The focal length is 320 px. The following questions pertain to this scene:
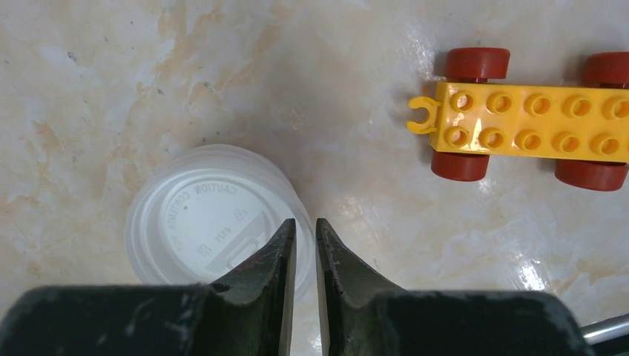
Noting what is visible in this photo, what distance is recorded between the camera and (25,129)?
0.207 meters

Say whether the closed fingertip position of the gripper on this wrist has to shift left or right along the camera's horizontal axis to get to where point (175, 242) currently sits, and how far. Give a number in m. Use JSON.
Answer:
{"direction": "left", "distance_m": 0.075}

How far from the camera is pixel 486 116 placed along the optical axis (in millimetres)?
144

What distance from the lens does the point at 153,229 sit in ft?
0.573

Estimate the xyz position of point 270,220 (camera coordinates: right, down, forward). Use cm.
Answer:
(-2.4, 2.2, 17.5)

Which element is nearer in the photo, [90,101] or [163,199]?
[163,199]

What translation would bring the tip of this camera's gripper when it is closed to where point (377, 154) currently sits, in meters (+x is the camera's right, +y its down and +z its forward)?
(0.040, -0.035, 0.036)

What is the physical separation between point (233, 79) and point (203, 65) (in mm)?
19

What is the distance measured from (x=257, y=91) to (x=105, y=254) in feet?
0.546

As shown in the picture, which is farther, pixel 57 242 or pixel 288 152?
pixel 57 242

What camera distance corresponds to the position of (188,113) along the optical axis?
191 millimetres

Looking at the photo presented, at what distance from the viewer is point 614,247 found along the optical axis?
0.607 feet

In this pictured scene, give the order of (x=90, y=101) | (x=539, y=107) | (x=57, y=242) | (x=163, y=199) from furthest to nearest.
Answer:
(x=57, y=242) > (x=90, y=101) > (x=163, y=199) > (x=539, y=107)

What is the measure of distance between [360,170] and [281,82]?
68mm

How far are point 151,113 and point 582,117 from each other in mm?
223

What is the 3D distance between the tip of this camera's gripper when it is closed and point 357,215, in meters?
0.058

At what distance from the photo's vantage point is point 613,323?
0.199m

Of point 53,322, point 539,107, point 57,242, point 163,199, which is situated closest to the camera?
point 53,322

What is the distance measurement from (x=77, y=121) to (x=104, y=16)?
0.220 feet

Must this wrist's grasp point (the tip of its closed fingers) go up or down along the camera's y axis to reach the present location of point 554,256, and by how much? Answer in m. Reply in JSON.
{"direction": "down", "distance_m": 0.026}

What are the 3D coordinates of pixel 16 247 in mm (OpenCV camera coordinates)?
(-225, 51, 240)

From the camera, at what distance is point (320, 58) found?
0.566 ft

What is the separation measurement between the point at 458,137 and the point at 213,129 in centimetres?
13.5

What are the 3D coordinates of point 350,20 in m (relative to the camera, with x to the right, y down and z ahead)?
(0.018, -0.082, 0.165)

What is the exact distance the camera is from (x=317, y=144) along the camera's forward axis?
187 millimetres

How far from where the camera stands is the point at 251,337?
51 millimetres

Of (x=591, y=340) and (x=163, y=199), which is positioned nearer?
(x=163, y=199)
